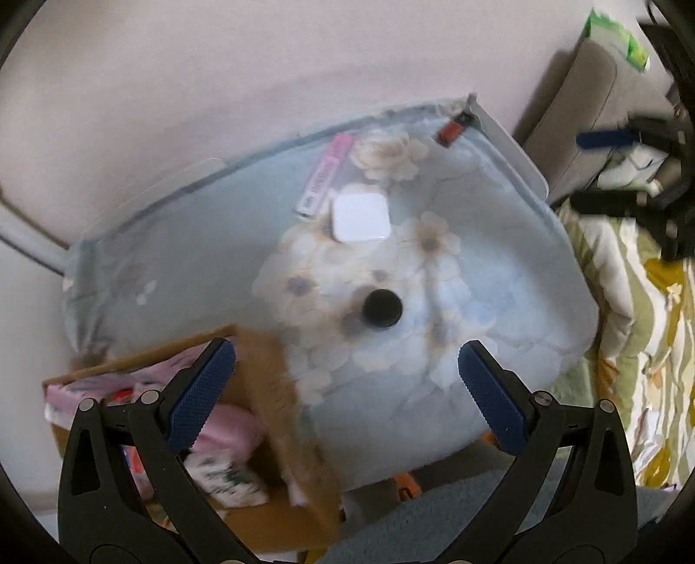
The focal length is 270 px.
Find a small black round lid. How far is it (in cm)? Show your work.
Position in the image: (382, 310)
Edge pixels: (362, 309), (402, 309)
Apparent size = 402 − 362 = 40 px
Physical size ≈ 3.7 cm
Distance from the camera = focal length × physical size ÷ apparent size = 270 × 3.7 ÷ 40 = 25.0 cm
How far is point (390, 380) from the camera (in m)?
0.225
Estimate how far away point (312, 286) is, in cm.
25.9
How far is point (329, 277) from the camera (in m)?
0.262
